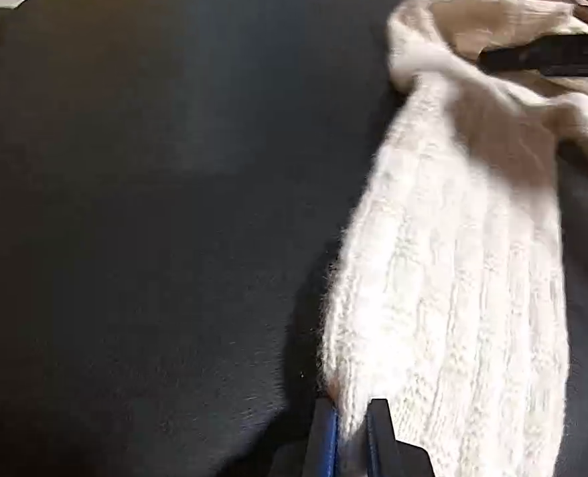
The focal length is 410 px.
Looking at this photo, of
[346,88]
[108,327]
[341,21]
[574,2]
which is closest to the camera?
[108,327]

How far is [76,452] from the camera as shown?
125 mm

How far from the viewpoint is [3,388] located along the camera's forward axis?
13.2 centimetres

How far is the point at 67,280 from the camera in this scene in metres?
0.164

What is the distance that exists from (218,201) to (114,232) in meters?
0.053

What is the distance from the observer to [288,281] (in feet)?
0.599

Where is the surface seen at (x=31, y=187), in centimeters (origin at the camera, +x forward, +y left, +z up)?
(19.0, 14.2, 3.2)

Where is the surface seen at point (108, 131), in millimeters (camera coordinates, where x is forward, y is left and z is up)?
(219, 108, 65)

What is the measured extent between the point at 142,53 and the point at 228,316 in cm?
21.7

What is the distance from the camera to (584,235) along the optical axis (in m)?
0.249

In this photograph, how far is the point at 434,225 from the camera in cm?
19.7

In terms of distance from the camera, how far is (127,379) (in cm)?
14.5

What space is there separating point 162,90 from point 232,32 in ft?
0.318

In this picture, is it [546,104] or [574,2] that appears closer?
[546,104]

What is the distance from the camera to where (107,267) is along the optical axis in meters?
0.171

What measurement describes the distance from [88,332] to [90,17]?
0.301 metres

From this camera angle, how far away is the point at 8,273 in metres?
0.161

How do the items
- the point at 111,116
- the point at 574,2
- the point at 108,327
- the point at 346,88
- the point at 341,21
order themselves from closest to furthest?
the point at 108,327, the point at 111,116, the point at 346,88, the point at 341,21, the point at 574,2

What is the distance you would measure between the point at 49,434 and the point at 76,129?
16.9 cm

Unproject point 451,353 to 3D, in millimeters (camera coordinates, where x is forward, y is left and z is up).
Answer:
(161, -66, -48)

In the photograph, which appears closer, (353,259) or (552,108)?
(353,259)

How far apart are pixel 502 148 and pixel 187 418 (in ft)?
0.851

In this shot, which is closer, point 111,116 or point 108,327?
point 108,327
